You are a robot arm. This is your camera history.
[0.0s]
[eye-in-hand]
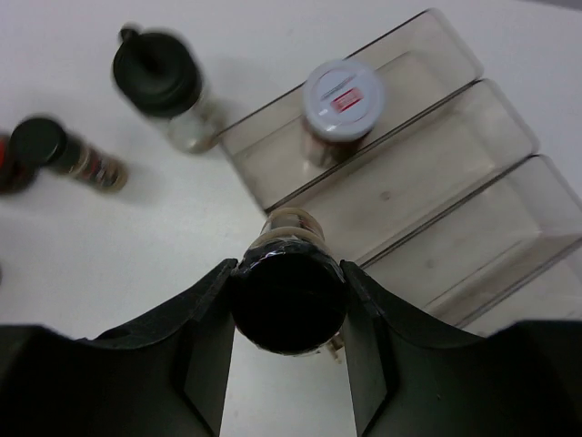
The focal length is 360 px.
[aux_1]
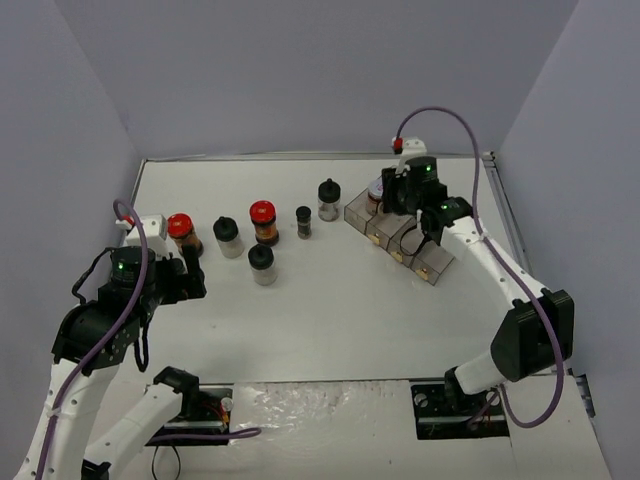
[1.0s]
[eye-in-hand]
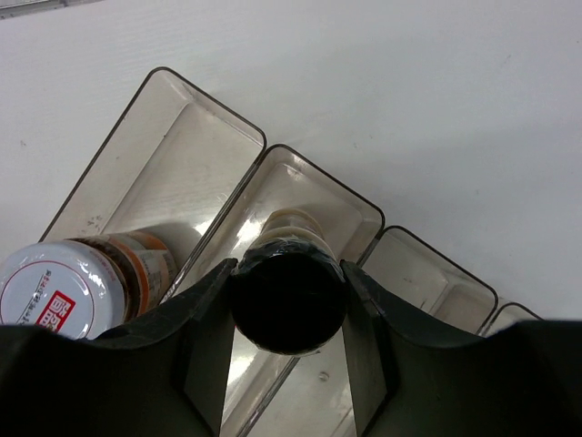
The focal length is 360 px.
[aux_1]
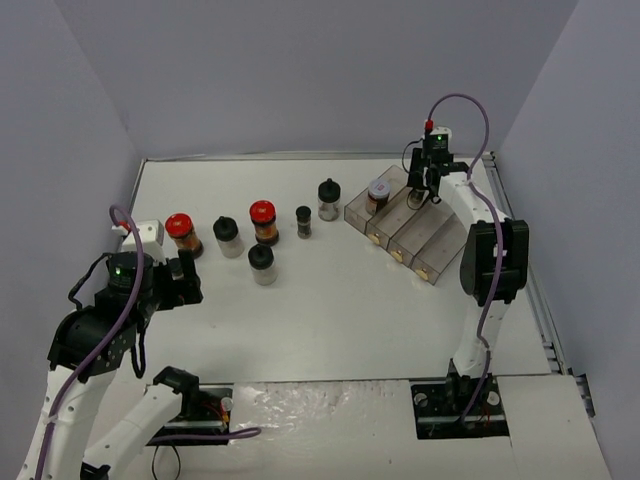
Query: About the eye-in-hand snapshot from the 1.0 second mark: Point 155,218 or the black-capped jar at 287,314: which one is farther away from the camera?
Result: Point 155,218
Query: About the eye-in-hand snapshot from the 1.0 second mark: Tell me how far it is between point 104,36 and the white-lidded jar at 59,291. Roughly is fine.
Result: 0.19 m
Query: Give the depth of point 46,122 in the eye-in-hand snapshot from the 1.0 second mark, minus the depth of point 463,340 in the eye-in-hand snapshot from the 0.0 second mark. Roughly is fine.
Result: 0.19 m
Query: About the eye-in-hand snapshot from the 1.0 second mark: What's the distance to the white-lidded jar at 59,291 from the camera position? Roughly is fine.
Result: 0.16 m
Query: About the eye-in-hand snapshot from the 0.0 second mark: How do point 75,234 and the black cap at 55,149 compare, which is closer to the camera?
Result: The black cap at 55,149
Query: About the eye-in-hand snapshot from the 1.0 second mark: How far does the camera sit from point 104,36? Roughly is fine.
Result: 0.26 m
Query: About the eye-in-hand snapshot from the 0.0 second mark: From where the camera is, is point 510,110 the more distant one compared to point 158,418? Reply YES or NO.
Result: YES
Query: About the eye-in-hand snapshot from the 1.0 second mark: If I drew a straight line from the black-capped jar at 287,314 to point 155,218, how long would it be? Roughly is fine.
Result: 0.17 m
